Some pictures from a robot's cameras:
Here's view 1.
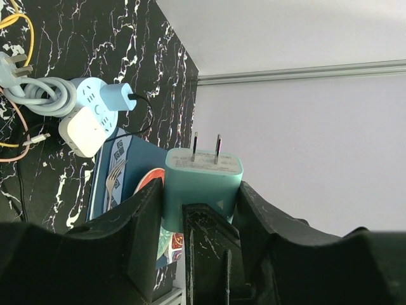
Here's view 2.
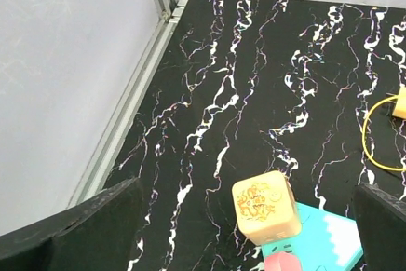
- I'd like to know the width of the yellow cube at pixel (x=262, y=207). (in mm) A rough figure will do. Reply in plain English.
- For the yellow cube at pixel (x=262, y=207), the width is 59 mm.
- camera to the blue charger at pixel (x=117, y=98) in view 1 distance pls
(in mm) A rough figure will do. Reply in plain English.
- The camera sees the blue charger at pixel (x=117, y=98) in view 1 at a depth of 393 mm.
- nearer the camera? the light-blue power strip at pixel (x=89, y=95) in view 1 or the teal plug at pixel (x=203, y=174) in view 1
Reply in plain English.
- Of the light-blue power strip at pixel (x=89, y=95) in view 1 and the teal plug at pixel (x=203, y=174) in view 1, the camera is closer to the teal plug.
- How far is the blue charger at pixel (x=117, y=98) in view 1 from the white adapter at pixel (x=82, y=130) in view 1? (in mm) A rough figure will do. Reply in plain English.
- The direct distance between the blue charger at pixel (x=117, y=98) in view 1 and the white adapter at pixel (x=82, y=130) in view 1 works out to 81 mm.
